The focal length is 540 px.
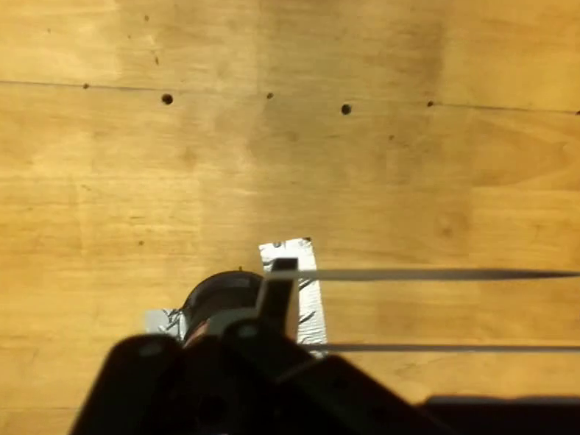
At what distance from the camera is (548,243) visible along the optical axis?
0.506m

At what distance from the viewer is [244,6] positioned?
18.40 inches

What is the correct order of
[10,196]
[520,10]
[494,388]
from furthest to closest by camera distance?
1. [494,388]
2. [10,196]
3. [520,10]

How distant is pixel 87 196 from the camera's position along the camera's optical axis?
0.504m

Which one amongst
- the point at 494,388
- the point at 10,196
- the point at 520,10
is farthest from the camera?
the point at 494,388

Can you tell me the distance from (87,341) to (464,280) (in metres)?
0.364

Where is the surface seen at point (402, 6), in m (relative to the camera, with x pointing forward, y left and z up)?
(0.465, -0.100, 0.186)

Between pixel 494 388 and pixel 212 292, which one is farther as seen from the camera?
pixel 494 388

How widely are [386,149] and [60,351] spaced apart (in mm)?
361

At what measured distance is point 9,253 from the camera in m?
0.517

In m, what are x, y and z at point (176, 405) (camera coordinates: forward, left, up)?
(0.110, 0.022, -0.037)

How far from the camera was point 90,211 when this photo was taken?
1.664 ft

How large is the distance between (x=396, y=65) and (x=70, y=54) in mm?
282

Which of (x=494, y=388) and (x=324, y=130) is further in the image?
(x=494, y=388)

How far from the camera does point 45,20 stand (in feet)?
1.553

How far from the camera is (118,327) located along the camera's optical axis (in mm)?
530

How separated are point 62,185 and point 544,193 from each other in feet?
1.457

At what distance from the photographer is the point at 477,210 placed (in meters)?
0.501

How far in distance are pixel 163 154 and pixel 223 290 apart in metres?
0.132

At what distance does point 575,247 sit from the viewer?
1.662ft

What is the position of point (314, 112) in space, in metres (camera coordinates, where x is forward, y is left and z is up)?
(0.485, -0.023, 0.095)

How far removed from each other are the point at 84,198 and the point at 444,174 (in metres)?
0.330

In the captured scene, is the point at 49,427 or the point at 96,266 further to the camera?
the point at 49,427
